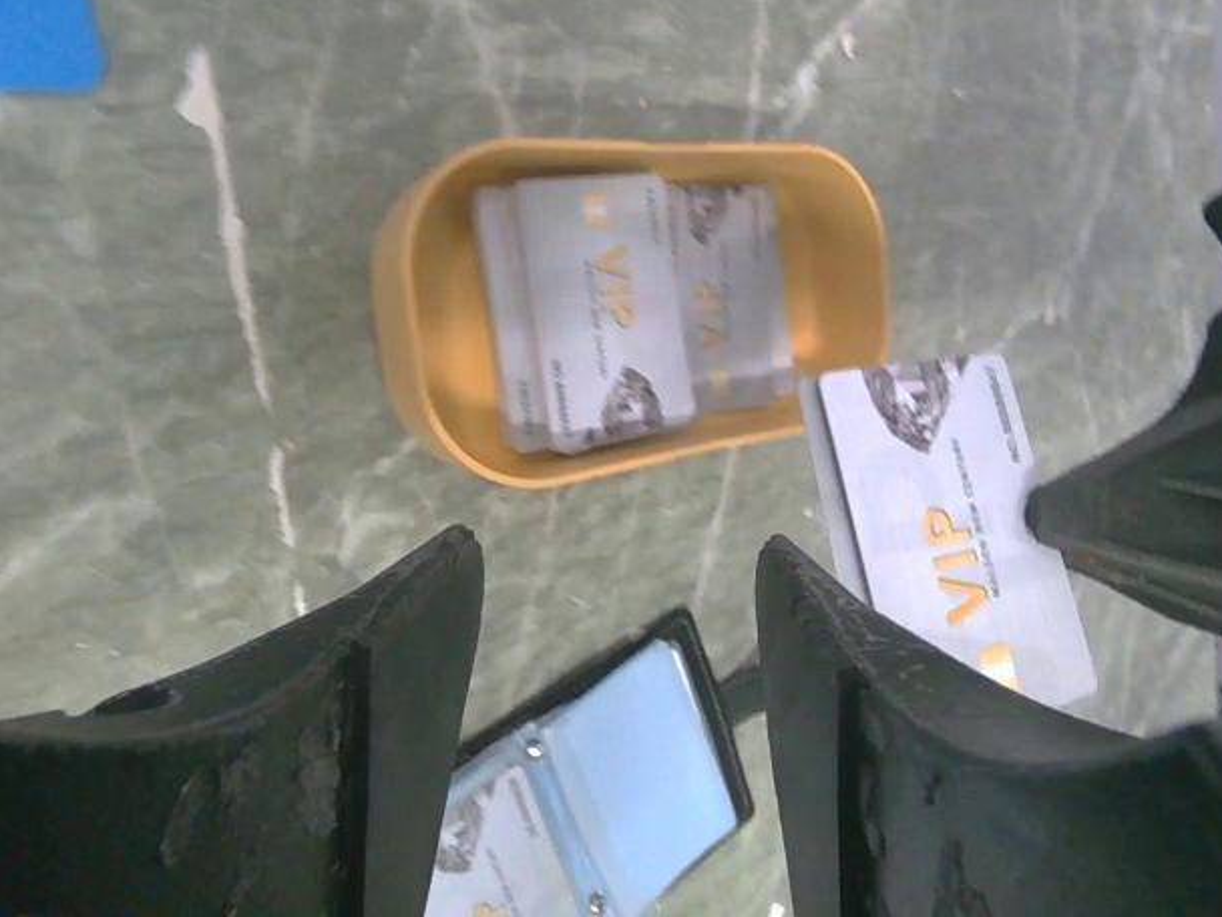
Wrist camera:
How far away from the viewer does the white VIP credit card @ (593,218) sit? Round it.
The white VIP credit card @ (593,218) sits about 0.28 meters away.
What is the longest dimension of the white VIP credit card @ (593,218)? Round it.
It measures roughly 0.09 meters.
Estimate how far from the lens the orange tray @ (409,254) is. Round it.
That's 0.23 meters.
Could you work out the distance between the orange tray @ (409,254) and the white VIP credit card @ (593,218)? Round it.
Roughly 0.07 meters in a straight line.
